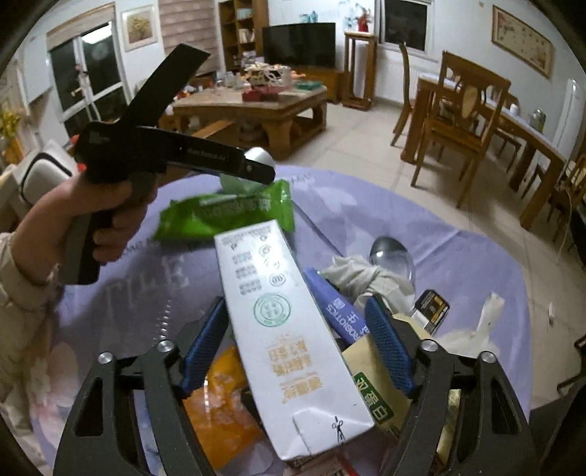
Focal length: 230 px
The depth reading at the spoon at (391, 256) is 0.197 m.
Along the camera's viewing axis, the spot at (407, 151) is 1.540 m out.
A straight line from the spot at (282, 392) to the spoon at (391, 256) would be 0.161 m long.
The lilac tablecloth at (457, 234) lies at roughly 0.215 m from the camera.
